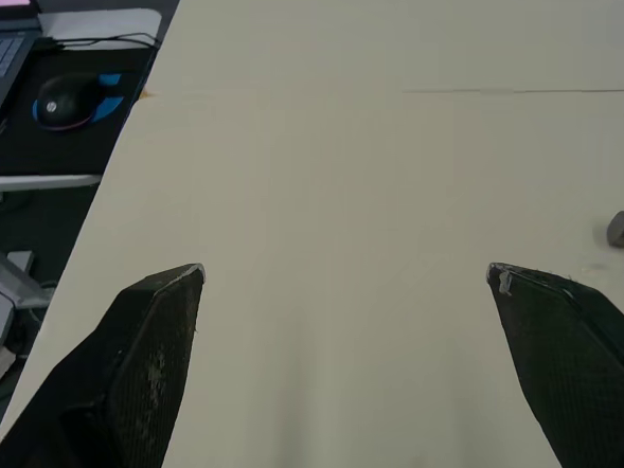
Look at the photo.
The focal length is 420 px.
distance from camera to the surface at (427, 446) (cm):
18.2
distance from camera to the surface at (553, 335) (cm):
7.6
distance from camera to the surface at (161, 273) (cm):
9.0
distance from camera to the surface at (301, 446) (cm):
19.6
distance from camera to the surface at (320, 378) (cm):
21.3
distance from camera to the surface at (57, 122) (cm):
51.8
